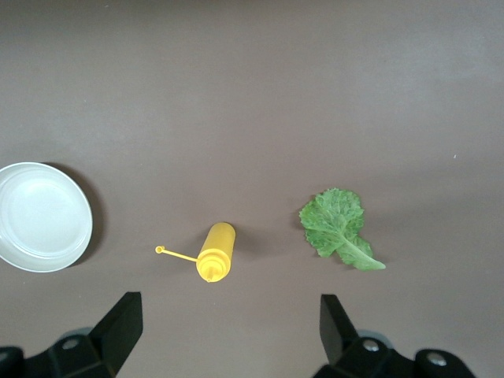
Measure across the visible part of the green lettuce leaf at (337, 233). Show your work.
Physical size: about 13.5 cm
Opposite edges: (323, 192), (349, 264)
Size in the image = sqrt((349 - 323)^2 + (264 - 192)^2) = 77 px
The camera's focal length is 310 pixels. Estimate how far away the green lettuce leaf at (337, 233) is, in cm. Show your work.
Depth = focal length * physical size / size in the image = 310 * 13.5 / 77 = 54.4 cm
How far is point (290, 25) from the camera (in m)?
0.49
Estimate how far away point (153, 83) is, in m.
0.51
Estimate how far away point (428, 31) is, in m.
0.49
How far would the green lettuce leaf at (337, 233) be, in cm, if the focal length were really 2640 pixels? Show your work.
Depth = focal length * physical size / size in the image = 2640 * 13.5 / 77 = 462.9 cm
